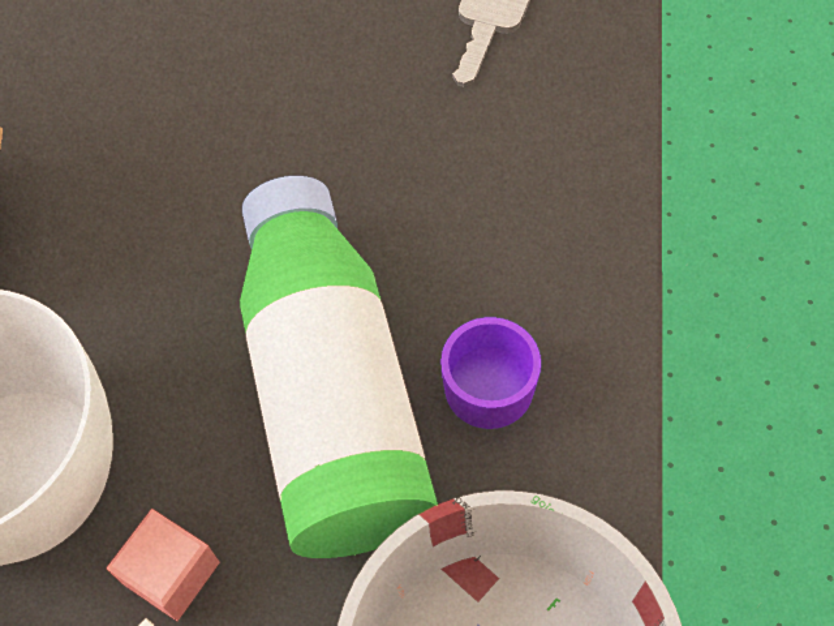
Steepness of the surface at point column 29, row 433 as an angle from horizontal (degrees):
0
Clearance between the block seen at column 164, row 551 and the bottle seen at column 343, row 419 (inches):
0.9
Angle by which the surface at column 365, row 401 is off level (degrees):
23
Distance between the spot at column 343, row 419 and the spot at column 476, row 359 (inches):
2.6
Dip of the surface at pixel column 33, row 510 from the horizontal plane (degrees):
89
